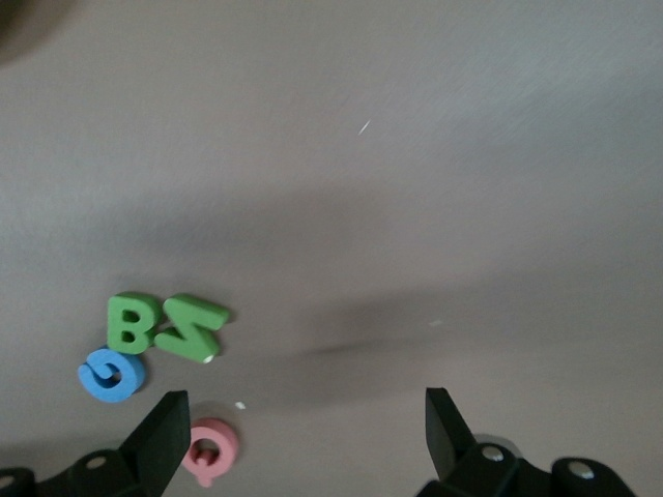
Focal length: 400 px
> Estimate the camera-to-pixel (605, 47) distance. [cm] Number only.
17.5
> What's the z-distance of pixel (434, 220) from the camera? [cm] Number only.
19.6
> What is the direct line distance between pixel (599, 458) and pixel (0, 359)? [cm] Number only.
33.9
